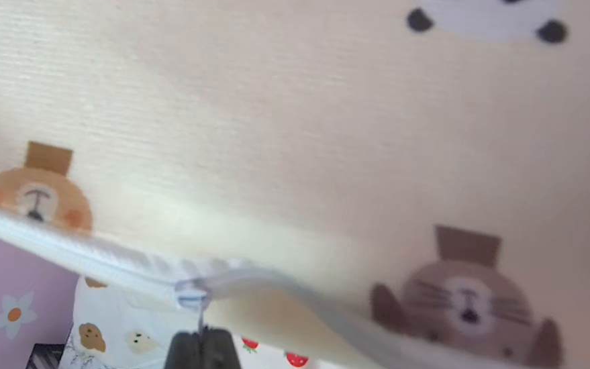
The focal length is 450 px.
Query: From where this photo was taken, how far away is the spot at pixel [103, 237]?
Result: The camera sees the spot at pixel [103, 237] at a depth of 9.1 centimeters.
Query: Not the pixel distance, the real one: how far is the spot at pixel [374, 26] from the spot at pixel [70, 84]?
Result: The spot at pixel [70, 84] lies at a distance from the spot at pixel [374, 26] of about 6.9 centimeters.
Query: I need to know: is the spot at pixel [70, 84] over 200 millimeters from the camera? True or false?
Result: false
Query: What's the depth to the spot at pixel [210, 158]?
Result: The range from the camera to the spot at pixel [210, 158] is 9.0 centimeters.
